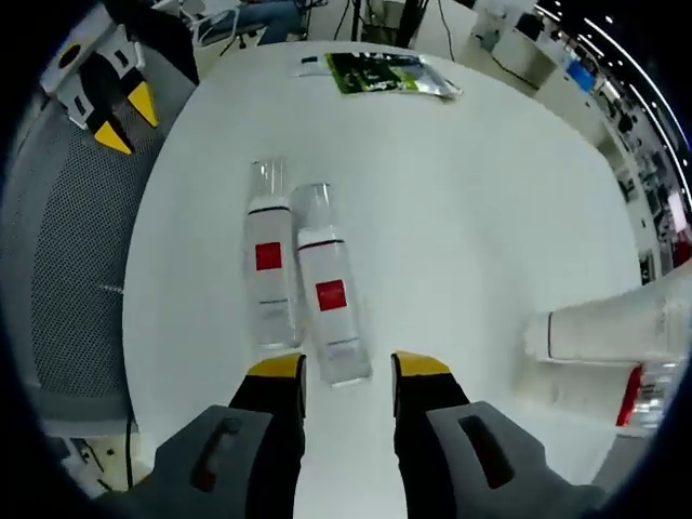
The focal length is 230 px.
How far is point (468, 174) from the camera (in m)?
0.187
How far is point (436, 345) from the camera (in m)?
0.145
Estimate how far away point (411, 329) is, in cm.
14.6
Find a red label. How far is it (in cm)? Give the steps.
Position in the image: (330, 291)
Edges: (328, 281), (334, 309)
Size in pixels = sqrt((334 - 328)^2 + (309 - 281)^2) = 29 px
Actual size: about 1.5 cm
Distance = focal length * actual size / size in pixels = 230 * 1.5 / 29 = 11.9 cm
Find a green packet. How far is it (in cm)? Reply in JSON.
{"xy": [359, 72], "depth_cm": 21.3}
